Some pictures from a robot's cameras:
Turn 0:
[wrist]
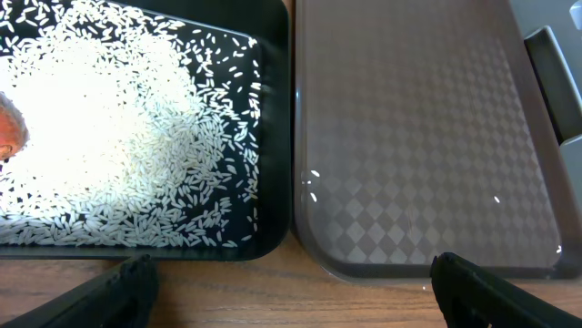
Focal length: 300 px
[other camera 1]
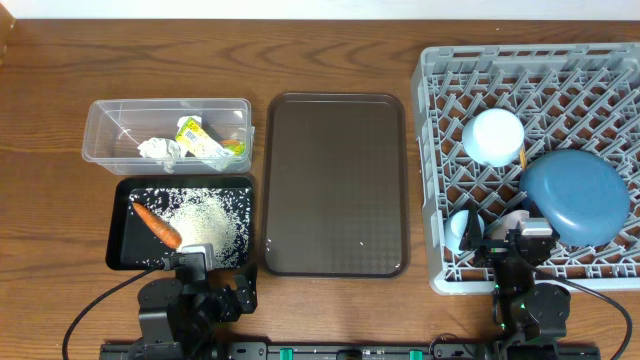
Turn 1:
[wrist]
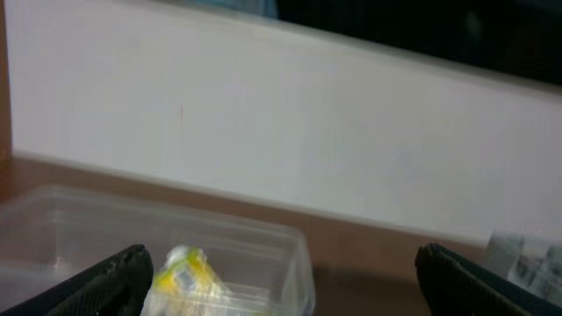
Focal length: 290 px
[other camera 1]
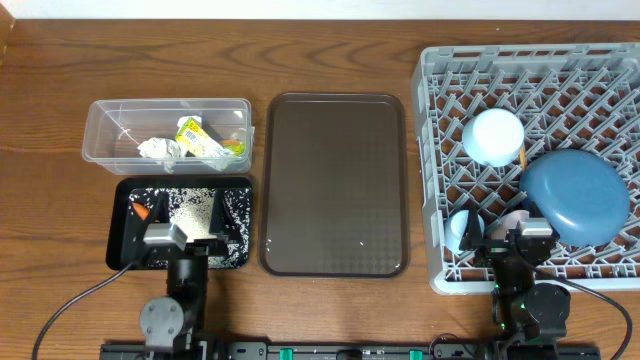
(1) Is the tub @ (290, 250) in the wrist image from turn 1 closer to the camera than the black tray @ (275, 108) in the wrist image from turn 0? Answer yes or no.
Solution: no
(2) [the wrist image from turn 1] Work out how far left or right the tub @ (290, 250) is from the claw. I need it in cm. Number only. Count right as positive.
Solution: +0.9
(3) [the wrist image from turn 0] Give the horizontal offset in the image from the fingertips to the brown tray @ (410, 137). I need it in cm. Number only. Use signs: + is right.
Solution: +10.6
